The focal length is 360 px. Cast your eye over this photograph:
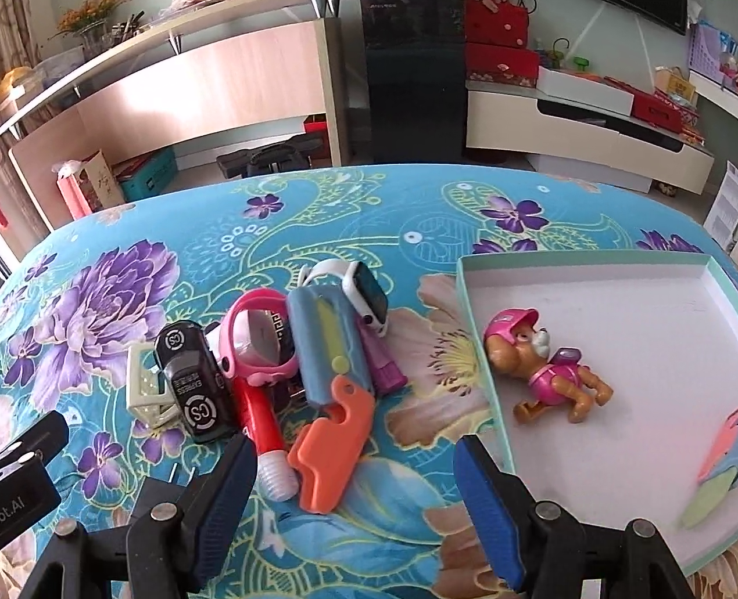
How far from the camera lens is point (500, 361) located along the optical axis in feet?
0.589

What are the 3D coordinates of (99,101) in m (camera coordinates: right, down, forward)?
(-1.165, -0.955, 1.070)

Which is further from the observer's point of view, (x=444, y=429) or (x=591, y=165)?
(x=591, y=165)

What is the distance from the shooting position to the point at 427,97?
1068mm

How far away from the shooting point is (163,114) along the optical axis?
3.930 ft

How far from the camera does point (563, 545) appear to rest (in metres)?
0.053

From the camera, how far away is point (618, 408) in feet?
0.586

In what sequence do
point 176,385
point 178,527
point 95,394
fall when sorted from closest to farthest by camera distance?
point 178,527 → point 176,385 → point 95,394

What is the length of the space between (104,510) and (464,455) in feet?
0.709

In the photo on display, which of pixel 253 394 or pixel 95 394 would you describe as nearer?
pixel 253 394

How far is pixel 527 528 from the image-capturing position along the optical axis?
0.062m

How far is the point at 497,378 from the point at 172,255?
12.28 inches

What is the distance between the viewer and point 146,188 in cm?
133.8

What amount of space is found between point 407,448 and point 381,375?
4.6 cm

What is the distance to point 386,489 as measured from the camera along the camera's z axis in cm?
16.3

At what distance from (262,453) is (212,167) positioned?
169.9 centimetres

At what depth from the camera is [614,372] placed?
19.7 centimetres

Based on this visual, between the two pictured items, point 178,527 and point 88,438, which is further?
point 88,438

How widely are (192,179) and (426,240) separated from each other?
1.558 metres

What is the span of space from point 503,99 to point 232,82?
1.000 meters

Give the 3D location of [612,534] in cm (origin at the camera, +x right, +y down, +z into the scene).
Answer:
(6.0, 5.3, 5.6)

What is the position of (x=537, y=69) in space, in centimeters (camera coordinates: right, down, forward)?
(66.8, -94.0, 108.5)

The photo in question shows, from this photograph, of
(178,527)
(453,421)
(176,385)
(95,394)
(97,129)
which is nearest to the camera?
(178,527)
